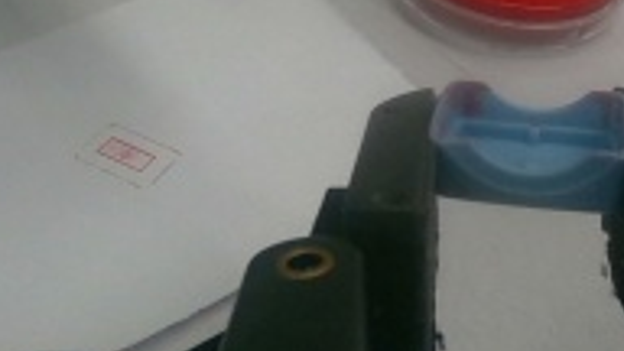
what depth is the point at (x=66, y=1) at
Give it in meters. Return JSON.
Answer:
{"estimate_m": 0.226}
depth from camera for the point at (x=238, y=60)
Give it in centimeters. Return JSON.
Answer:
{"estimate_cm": 20.7}
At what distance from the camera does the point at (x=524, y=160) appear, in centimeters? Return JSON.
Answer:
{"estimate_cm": 7.6}
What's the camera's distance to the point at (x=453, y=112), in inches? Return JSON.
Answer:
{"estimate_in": 3.2}
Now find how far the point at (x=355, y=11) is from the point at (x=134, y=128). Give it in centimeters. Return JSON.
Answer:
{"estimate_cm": 7.6}
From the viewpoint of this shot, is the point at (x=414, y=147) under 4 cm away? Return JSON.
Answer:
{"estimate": false}
